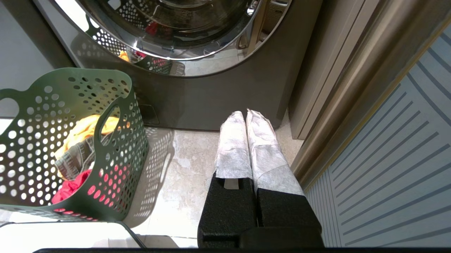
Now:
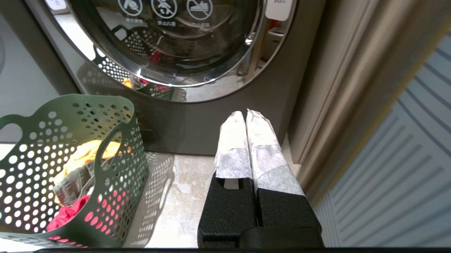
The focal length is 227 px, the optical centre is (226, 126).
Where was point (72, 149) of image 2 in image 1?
[71, 124]
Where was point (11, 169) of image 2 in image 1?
[11, 144]
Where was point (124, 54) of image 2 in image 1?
[119, 24]
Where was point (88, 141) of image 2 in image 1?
[86, 116]
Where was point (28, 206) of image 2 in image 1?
[32, 180]
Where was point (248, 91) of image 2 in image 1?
[248, 65]
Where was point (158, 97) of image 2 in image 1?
[156, 71]
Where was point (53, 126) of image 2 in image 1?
[49, 101]
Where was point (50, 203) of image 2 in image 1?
[53, 177]
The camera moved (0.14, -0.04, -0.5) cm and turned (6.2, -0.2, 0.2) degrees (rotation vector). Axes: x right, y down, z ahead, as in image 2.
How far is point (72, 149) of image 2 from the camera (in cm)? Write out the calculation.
Match in image 1: (71, 124)
Lens distortion: small
With the camera's turn undone = (71, 124) rotated by (-6.2, 0.2, -0.2) degrees = (71, 149)
Parallax in x = 71 - 72 = -1 px, too small to triangulate
Estimated depth ≈ 73.2 cm
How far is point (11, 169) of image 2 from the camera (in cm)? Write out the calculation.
Match in image 1: (11, 144)
Lens distortion: small
With the camera's turn undone = (11, 144) rotated by (-6.2, 0.2, -0.2) degrees = (9, 170)
Parallax in x = 9 - 11 = -2 px, too small to triangulate
Estimated depth ≈ 55.3 cm
